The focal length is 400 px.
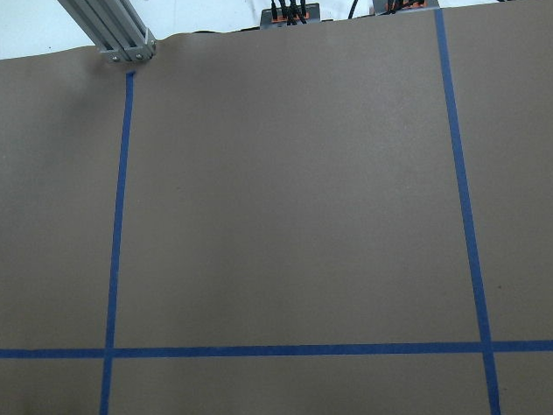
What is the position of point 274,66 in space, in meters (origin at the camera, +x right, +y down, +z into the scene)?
(-0.003, -0.180, 0.512)

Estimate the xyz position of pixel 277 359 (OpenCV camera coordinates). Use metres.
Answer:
(0.001, 0.157, 0.419)

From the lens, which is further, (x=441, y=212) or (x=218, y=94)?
(x=218, y=94)

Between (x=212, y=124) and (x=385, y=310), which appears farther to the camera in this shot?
(x=212, y=124)

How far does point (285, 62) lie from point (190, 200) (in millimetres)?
211

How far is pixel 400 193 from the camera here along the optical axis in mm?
447

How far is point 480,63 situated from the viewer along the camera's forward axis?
18.65 inches

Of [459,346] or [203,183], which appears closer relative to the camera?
[459,346]

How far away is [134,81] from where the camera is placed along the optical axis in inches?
21.08

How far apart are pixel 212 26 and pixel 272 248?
1.371ft

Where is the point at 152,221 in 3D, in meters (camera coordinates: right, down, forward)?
(-0.147, 0.017, 0.479)

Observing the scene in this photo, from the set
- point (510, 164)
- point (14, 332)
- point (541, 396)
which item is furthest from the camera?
point (14, 332)

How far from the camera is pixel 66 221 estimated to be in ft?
1.624

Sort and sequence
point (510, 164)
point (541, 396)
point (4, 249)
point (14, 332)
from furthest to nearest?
point (4, 249), point (14, 332), point (510, 164), point (541, 396)

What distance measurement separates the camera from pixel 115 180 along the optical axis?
500mm

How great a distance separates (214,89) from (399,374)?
0.391 m

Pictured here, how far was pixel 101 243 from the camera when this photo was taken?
0.481 m

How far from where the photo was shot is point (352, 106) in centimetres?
48.2

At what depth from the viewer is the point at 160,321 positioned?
446mm

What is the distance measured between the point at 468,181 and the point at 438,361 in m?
0.191

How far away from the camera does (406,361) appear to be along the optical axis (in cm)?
40.1

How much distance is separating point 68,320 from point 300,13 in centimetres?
51.8

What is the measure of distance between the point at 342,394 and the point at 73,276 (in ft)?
1.081
